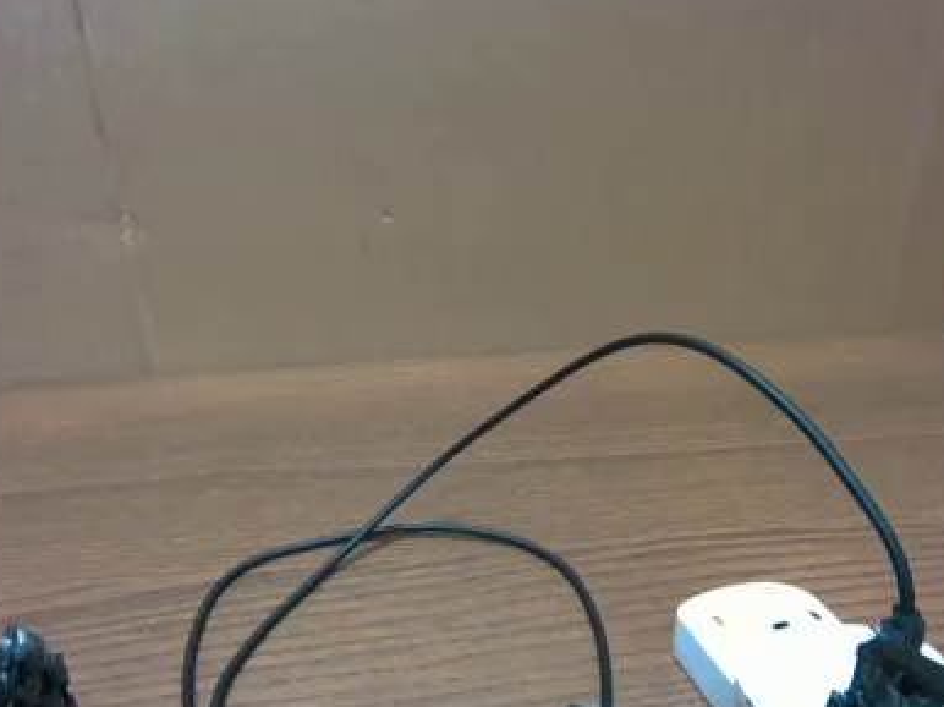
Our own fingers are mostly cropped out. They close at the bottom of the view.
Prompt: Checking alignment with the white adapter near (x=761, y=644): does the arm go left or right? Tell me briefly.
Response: Looks like right.

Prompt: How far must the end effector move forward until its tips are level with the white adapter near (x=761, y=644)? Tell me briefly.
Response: Approximately 6.8 inches.

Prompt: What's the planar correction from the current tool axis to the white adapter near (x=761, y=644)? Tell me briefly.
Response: Go 4.6 inches right and 6.0 inches down.

